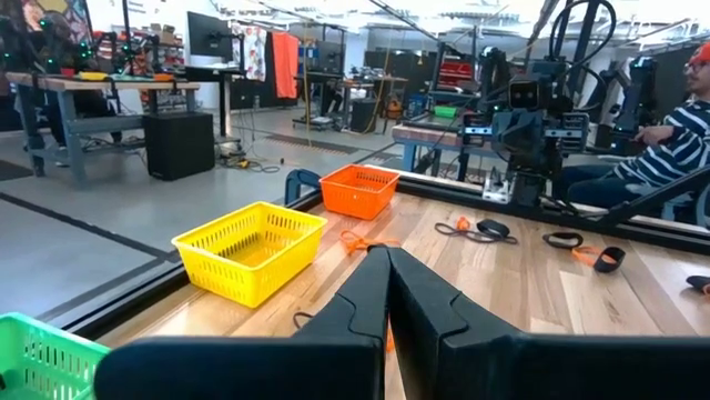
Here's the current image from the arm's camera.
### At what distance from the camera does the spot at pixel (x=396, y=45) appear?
In this image, the depth of the spot at pixel (x=396, y=45) is roughly 4.92 m.

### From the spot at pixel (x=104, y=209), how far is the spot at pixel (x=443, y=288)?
In the real scene, the spot at pixel (x=104, y=209) and the spot at pixel (x=443, y=288) are separated by 3.13 m, point to point.

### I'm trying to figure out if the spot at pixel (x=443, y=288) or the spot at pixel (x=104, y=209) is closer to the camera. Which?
Between the spot at pixel (x=443, y=288) and the spot at pixel (x=104, y=209), the lens is nearest to the spot at pixel (x=443, y=288).

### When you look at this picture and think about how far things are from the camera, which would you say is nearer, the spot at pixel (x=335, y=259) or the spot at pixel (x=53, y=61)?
Of the spot at pixel (x=335, y=259) and the spot at pixel (x=53, y=61), the shallower in depth is the spot at pixel (x=335, y=259).

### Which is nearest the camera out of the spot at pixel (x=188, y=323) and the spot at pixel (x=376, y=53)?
Of the two, the spot at pixel (x=188, y=323) and the spot at pixel (x=376, y=53), the one nearest the camera is the spot at pixel (x=188, y=323).

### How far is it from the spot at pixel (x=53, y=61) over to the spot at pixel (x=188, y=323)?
The real-world distance between the spot at pixel (x=53, y=61) and the spot at pixel (x=188, y=323) is approximately 3.64 m.

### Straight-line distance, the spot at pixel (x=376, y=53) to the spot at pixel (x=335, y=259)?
Going straight from the spot at pixel (x=376, y=53) to the spot at pixel (x=335, y=259) covers 5.04 m.

